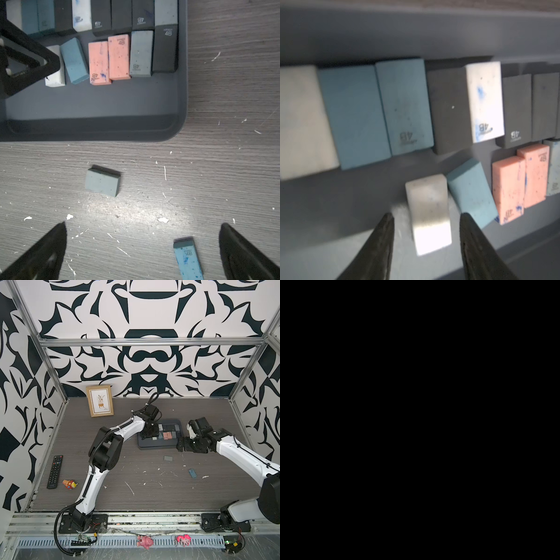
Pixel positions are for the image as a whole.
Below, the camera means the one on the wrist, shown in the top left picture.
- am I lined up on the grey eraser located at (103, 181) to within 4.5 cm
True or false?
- false
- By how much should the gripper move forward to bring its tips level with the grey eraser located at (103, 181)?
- 9.9 cm
